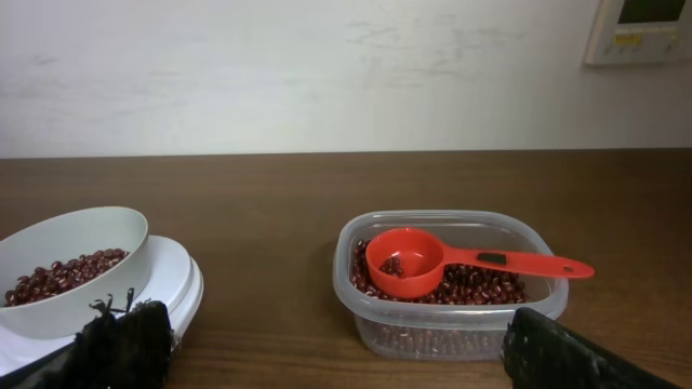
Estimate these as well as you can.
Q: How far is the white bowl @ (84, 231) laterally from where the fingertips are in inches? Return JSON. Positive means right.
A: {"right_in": -9.5}
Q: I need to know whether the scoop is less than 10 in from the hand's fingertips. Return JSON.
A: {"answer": true}
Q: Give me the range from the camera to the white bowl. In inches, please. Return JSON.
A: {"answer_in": 12.7}
